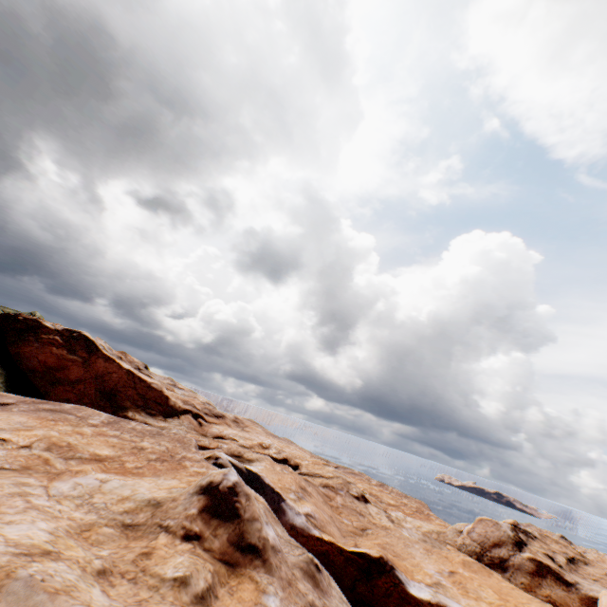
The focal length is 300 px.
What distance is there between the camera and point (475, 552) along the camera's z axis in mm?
36594

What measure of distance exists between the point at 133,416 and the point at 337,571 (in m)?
28.4

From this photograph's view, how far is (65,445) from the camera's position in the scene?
19375mm

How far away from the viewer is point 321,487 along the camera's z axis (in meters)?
31.4

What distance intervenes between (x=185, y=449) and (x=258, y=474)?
20.0 ft

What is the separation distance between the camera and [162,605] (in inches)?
373

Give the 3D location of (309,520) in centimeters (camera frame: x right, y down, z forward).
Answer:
(45, 1577, 2208)

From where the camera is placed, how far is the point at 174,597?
33.6 ft

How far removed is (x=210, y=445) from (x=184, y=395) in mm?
26324

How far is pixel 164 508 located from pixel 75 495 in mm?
4473

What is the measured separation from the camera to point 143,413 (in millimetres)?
38750

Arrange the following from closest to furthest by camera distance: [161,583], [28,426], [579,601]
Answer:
[161,583]
[28,426]
[579,601]

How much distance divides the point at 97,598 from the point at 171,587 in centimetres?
271

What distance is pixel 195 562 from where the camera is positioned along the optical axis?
470 inches

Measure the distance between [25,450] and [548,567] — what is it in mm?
48055

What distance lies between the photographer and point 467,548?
123 ft

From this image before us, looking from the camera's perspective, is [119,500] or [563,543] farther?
[563,543]

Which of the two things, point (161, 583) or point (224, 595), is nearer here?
point (161, 583)

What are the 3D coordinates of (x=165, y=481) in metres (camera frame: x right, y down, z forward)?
(-8.60, 11.09, 18.92)

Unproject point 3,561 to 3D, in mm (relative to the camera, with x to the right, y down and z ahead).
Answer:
(-8106, 6953, 8195)

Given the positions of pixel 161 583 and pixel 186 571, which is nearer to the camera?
pixel 161 583

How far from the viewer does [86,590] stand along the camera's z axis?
8711 mm

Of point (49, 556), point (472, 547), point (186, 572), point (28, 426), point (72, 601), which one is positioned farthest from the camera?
point (472, 547)
